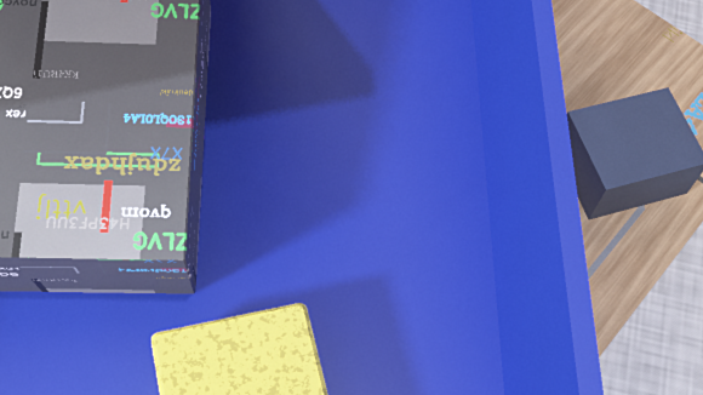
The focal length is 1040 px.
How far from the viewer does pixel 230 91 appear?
54.5cm

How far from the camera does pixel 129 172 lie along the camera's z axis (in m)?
0.44

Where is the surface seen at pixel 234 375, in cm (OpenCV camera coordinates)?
(-4.9, 7.5, 44.2)

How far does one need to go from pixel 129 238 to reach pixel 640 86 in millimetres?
292

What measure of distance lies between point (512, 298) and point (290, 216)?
11.8cm

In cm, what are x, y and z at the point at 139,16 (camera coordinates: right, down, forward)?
(-9.5, -8.2, 46.8)

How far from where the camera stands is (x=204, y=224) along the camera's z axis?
0.51 metres

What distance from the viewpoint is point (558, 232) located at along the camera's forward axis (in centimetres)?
38.8

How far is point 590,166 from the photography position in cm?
50.5

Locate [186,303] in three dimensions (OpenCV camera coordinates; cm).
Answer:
(-7.7, 4.9, 48.7)

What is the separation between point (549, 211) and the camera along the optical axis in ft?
1.31

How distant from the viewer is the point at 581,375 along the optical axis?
36.0 cm

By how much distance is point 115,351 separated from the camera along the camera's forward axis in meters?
0.47

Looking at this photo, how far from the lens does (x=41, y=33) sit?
0.46 meters
